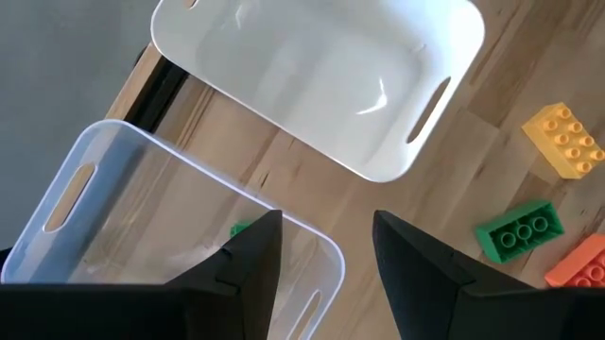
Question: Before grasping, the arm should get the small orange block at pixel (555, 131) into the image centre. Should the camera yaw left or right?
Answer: Right.

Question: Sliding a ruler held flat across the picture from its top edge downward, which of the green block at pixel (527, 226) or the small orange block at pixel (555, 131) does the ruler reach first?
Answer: The small orange block.

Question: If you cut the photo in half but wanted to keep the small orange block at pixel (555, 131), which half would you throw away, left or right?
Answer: Left.

